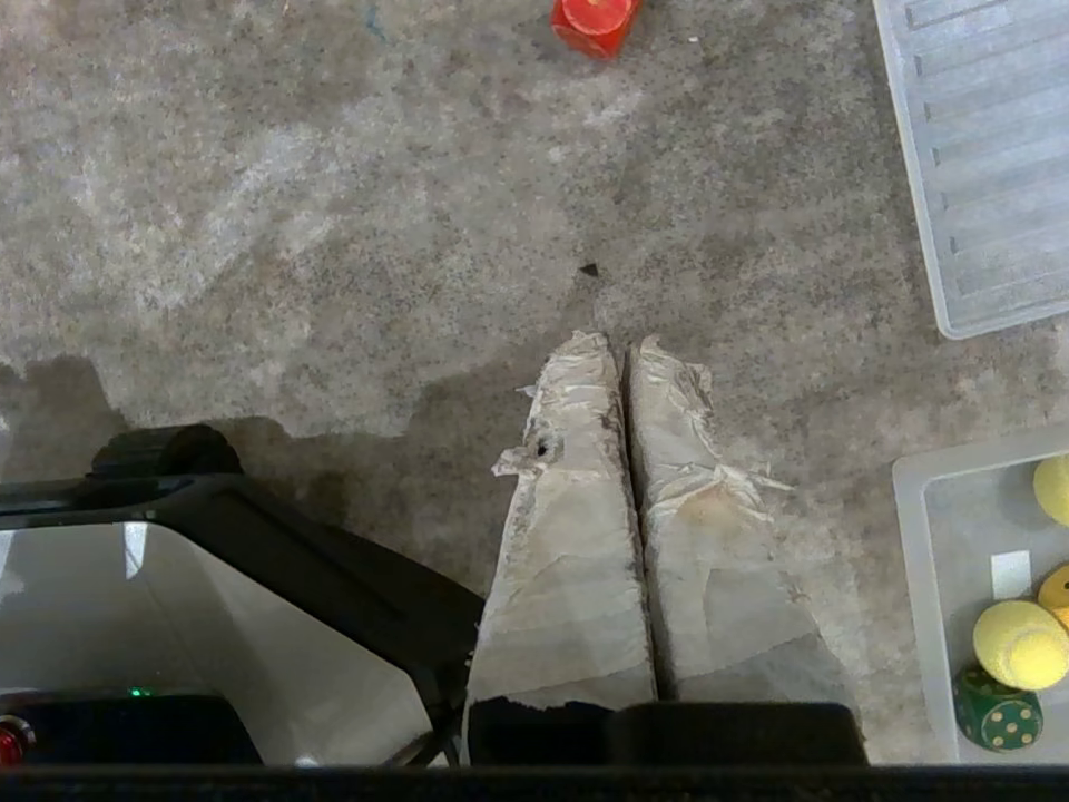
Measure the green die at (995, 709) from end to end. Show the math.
True span ≈ 5.2 cm
Opposite edges: (978, 745), (1007, 686)
Span in the image = √((1007 - 978)² + (745 - 686)²) = 66 px
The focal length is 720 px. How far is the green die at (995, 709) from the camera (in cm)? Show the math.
Depth = focal length · true span / span in the image = 720 · 5.2 / 66 = 56.7 cm
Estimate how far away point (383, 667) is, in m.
0.369
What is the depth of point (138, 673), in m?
0.369
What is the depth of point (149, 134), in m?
0.552
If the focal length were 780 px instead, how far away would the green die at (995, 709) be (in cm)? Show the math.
Depth = focal length · true span / span in the image = 780 · 5.2 / 66 = 61.5 cm
